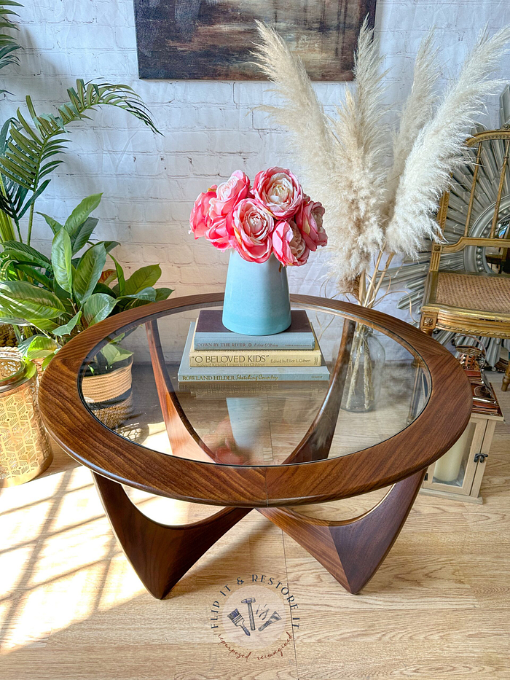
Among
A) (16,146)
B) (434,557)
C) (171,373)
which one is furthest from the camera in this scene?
(16,146)

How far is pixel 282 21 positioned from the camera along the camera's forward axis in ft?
5.60

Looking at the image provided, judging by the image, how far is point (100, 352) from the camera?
3.58 ft

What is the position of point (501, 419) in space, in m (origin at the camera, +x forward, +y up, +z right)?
(1.38, -0.22, 0.68)

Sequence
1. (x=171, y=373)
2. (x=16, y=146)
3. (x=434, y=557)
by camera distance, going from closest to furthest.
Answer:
1. (x=171, y=373)
2. (x=434, y=557)
3. (x=16, y=146)

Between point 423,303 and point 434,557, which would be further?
point 423,303

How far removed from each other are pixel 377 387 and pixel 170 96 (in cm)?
138

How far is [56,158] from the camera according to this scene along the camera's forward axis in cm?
190

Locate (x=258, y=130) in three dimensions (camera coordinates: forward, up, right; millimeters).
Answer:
(1881, 795, 12)

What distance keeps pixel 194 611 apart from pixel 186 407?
1.86 feet

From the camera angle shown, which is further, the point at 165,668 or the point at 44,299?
the point at 44,299

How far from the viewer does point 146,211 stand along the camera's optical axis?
1994 millimetres

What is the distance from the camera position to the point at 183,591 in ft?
4.01

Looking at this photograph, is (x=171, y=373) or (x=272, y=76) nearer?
(x=171, y=373)

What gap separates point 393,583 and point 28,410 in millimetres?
1164

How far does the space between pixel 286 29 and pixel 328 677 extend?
6.26 ft

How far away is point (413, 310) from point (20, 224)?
1684 mm

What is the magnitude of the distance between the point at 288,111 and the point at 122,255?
90 centimetres

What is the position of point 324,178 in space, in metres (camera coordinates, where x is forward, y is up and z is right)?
(1.59, 0.52, 0.22)

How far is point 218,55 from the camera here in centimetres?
175

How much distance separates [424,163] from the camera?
149 centimetres

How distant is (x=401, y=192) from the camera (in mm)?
1586

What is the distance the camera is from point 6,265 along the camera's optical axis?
1.65 m
